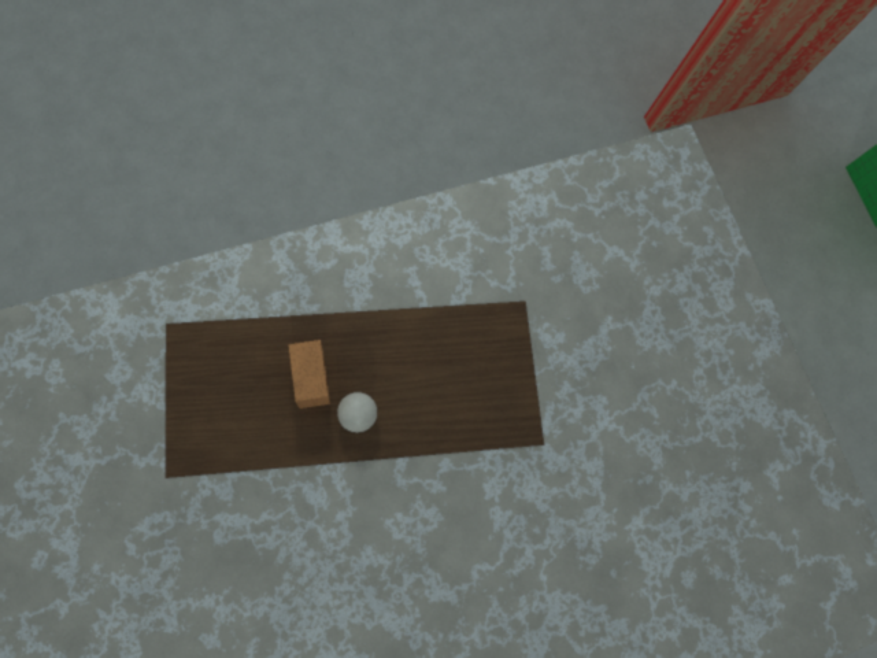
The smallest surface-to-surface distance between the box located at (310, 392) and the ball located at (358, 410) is 1.6cm.
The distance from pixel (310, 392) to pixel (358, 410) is 7.1cm.
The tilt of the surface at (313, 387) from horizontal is 0 degrees.
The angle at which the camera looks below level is 74 degrees.
